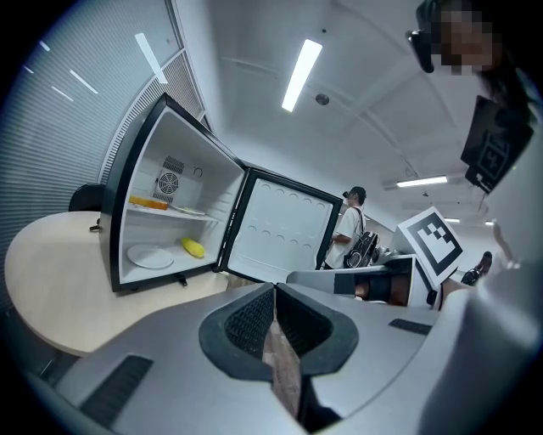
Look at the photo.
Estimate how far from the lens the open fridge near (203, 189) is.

Estimated at 57.1 centimeters.

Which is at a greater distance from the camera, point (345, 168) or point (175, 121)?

Point (345, 168) is the more distant one.

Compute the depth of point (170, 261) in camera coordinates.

Point (170, 261) sits about 34.3 centimeters away.

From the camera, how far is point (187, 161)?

Close to 46.4 centimeters.

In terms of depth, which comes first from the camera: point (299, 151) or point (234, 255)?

Pretty sure it's point (234, 255).

